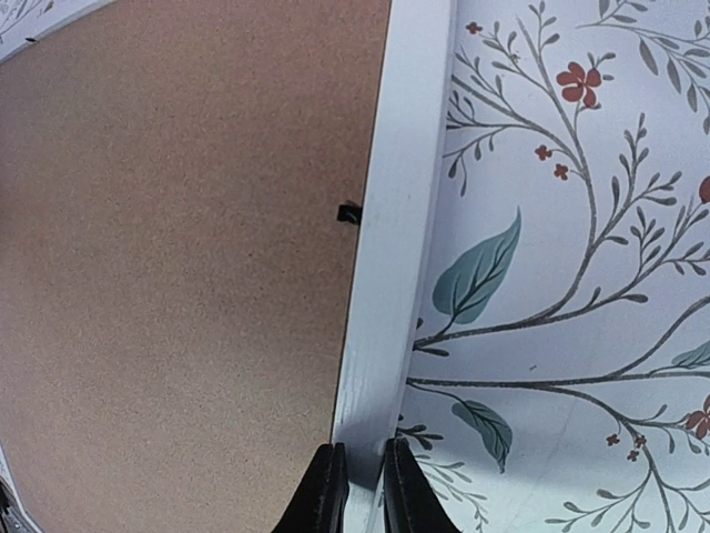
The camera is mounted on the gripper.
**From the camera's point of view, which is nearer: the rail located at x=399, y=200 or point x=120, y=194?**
It's the rail located at x=399, y=200.

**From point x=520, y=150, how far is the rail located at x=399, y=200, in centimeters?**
Best guess: 3.4 centimeters.

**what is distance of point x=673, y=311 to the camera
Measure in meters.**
Maybe 0.078 meters.

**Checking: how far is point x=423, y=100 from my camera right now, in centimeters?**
The depth is 9.1 centimeters.

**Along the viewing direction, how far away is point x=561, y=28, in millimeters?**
Estimated at 80 millimeters.

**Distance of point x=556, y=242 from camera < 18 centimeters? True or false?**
True.

